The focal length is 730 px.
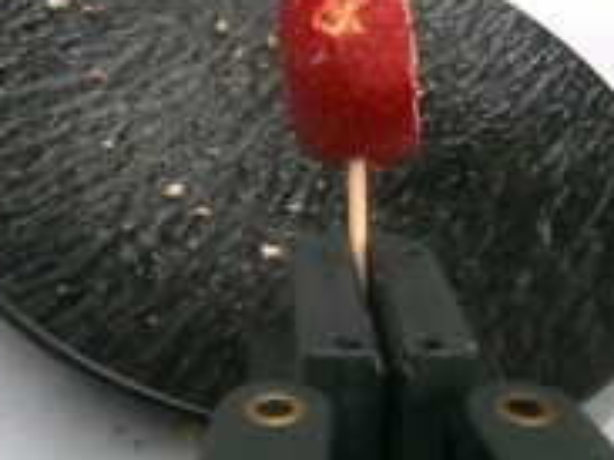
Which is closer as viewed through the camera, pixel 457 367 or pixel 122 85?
pixel 457 367

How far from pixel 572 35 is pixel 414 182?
0.148 metres

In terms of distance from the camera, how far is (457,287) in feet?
0.600

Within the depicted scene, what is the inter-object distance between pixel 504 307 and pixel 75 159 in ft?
0.369

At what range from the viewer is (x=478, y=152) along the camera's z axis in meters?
0.224

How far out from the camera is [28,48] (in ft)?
0.663

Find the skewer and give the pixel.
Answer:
(353, 209)

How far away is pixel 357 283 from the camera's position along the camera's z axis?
9.3 centimetres

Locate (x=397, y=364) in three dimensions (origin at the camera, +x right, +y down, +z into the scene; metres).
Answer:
(0.010, 0.015, 0.079)

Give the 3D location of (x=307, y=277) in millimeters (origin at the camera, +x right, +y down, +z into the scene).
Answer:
(0, 6, 93)

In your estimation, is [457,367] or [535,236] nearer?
[457,367]

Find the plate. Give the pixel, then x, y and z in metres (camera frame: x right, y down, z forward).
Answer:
(75,152), at (-0.059, -0.020, 0.185)

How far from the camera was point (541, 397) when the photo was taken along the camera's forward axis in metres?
0.072

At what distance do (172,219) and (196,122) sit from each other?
0.040 metres

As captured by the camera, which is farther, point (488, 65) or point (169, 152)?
point (488, 65)

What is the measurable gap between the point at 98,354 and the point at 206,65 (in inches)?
4.62

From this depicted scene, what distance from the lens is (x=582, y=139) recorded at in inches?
8.98

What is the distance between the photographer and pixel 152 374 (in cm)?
13.5

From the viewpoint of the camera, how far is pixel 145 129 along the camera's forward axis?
199 mm
